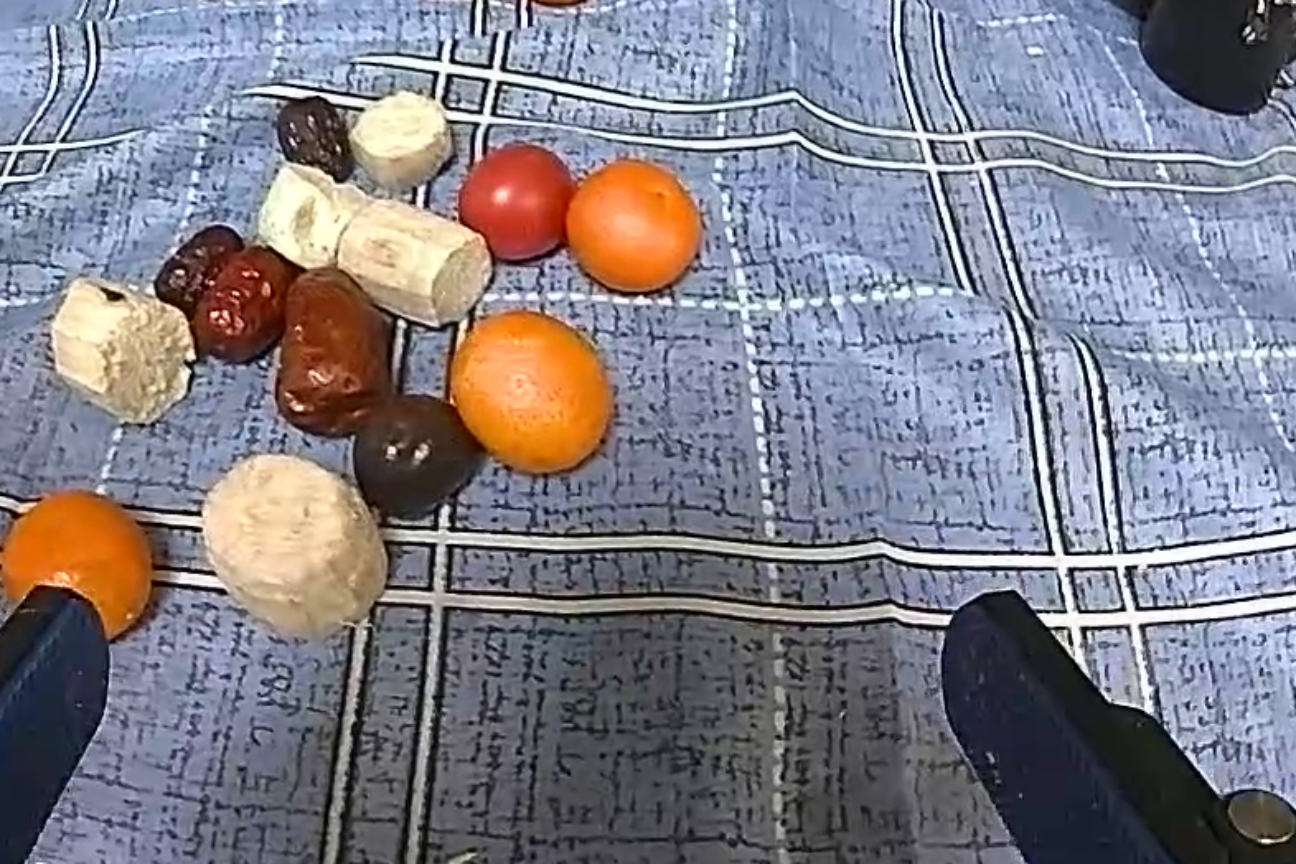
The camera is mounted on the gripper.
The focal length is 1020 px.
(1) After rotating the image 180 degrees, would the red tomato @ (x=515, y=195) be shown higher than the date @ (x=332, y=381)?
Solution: No
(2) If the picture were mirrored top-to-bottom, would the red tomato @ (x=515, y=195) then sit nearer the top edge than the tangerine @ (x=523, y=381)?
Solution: No
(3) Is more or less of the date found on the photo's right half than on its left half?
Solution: Less
